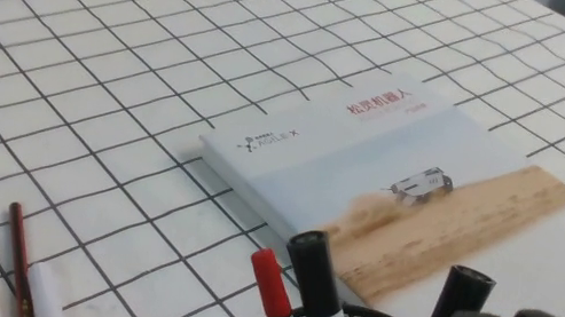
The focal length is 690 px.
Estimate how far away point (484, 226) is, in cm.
45.7
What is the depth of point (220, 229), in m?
0.447
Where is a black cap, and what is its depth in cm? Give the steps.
Location: (307, 247)
Edge pixels: (296, 278), (332, 271)
Size in the image = √((332 - 296)² + (278 - 271)²) = 37 px
Real size ≈ 1.4 cm
Depth = focal length · real size / size in the image = 690 · 1.4 / 37 = 26.1 cm
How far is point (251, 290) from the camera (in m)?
0.411
